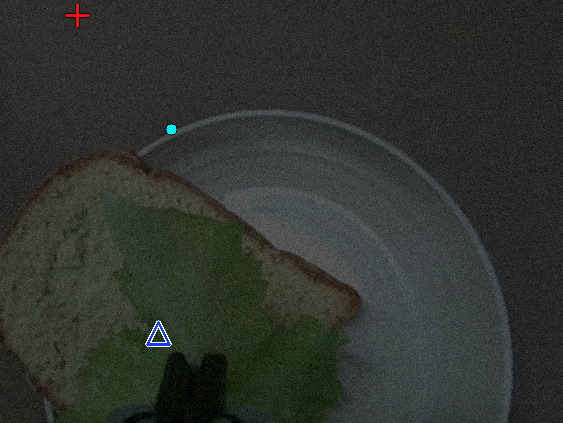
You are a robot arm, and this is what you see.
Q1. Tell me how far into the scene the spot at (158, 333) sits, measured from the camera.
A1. Roughly 142 millimetres

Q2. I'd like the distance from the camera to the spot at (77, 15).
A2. Roughly 298 millimetres

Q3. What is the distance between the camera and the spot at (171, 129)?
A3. Roughly 273 millimetres

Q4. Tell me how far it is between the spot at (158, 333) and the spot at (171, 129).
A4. Roughly 153 millimetres

